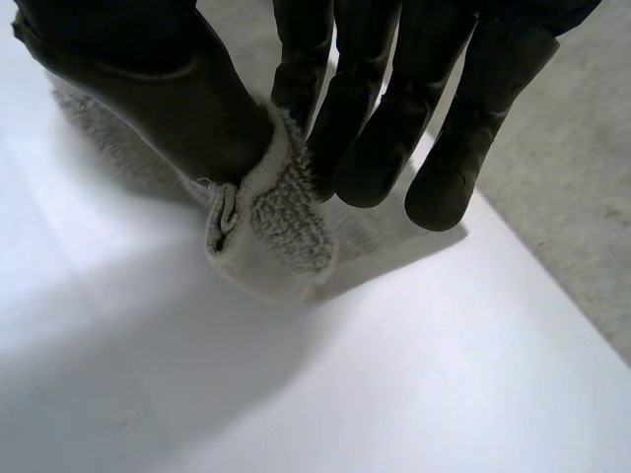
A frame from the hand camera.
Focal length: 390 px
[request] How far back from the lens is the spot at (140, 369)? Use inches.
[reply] 5.9 in
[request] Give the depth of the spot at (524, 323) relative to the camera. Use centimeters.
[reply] 38.3 cm
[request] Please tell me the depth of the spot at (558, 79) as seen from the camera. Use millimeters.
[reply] 489 mm
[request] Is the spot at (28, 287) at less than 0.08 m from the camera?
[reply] no
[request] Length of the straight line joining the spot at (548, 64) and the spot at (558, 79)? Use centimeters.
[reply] 2.3 cm
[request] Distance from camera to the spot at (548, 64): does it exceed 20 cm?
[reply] yes
